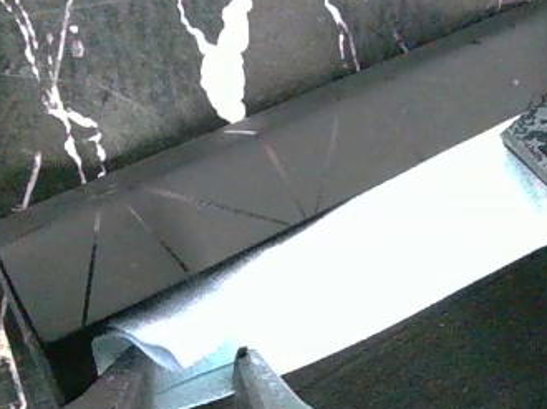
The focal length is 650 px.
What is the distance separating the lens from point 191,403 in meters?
0.14

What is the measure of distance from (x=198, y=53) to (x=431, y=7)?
0.07m

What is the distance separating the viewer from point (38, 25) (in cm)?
13.2

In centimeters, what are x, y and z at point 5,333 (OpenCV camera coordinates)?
(-5.8, 2.8, 13.4)

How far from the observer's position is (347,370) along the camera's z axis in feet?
0.53

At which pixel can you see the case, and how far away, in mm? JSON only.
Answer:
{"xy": [332, 149], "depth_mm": 133}

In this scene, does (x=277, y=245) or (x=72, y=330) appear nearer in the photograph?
(x=72, y=330)

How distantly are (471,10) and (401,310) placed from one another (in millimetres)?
85

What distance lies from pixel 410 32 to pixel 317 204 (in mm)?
69

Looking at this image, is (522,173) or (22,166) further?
(522,173)

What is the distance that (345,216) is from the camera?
0.14m

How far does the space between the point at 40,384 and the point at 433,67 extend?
110 millimetres

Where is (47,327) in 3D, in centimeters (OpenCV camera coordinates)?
(-4.0, 2.2, 11.0)

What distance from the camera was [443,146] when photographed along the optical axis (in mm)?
141

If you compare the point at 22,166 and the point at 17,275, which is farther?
the point at 22,166

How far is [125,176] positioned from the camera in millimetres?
126

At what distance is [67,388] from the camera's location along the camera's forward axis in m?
0.12

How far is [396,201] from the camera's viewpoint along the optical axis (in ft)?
0.48
